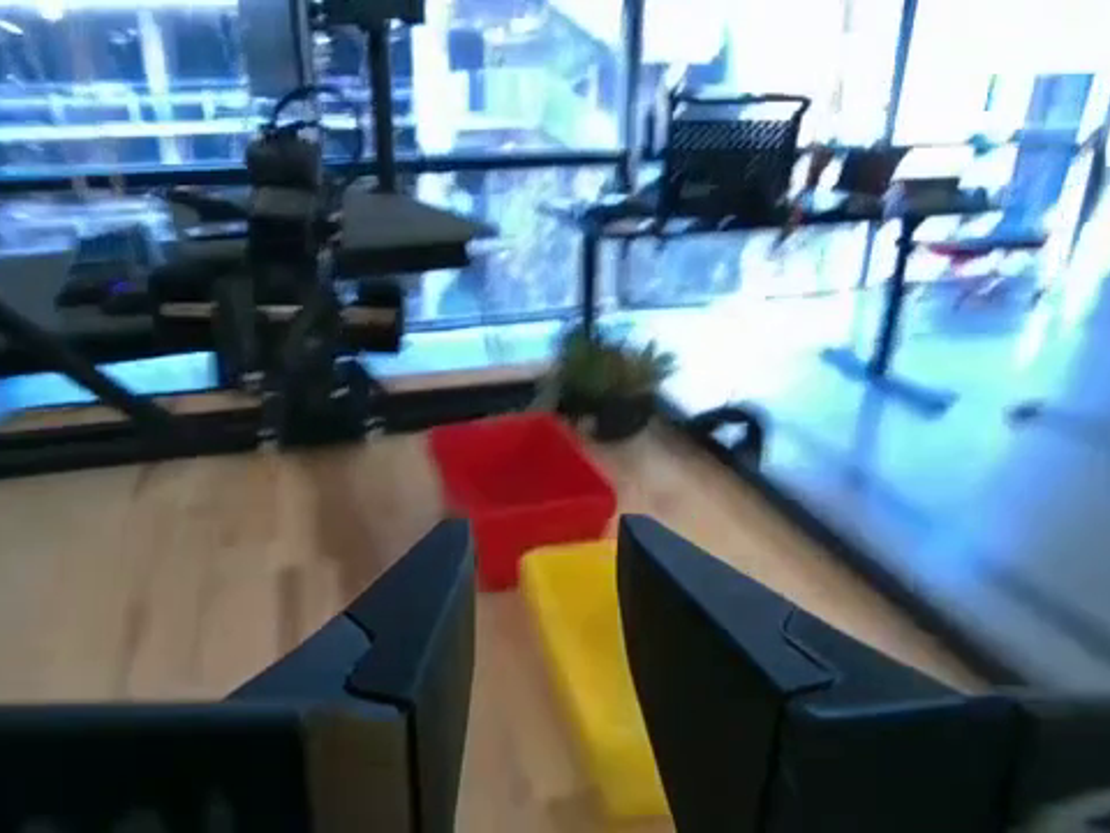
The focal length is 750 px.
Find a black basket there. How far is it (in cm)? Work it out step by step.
Pixel: (729, 135)
Opposite edges: (728, 217), (738, 97)
Apparent size = √((738 − 728)² + (217 − 97)²) = 120 px
Physical size ≈ 37.4 cm
Depth = focal length × physical size ÷ apparent size = 750 × 37.4 ÷ 120 = 233.8 cm
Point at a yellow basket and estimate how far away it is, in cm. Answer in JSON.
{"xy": [570, 581], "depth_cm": 46.8}
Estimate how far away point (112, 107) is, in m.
3.022
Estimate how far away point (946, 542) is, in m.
2.198
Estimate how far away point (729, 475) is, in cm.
69.4
